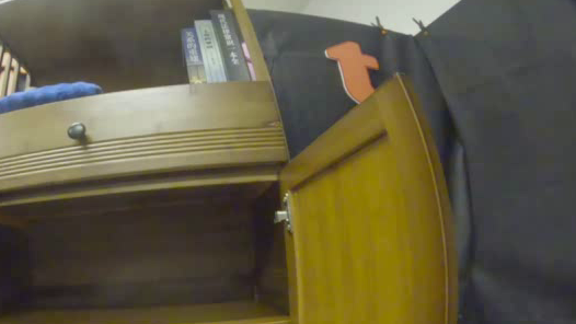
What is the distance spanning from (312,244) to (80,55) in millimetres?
884

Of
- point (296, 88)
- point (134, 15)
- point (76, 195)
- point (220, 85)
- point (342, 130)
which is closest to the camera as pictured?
point (342, 130)

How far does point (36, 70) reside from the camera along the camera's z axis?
839mm

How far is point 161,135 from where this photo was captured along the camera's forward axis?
0.458 metres

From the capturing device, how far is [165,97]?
48.7 centimetres

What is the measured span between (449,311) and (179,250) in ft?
2.353

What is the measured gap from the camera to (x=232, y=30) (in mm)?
696

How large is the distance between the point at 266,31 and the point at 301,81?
0.242 meters

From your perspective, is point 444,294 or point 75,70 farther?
point 75,70

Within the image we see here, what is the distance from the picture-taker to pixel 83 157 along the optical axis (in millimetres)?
416

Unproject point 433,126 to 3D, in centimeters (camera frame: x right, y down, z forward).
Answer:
(50.2, -16.3, 112.9)

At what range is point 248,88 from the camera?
1.734ft

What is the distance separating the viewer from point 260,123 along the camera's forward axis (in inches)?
19.82

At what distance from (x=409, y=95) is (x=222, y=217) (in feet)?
2.248

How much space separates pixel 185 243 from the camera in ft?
2.578

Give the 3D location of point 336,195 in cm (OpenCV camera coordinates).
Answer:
(4.7, 3.4, 33.8)

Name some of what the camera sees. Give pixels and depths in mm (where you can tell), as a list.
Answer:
- shoe cabinet (118,143): 437 mm
- shelf (124,322)

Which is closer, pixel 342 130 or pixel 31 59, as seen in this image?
pixel 342 130
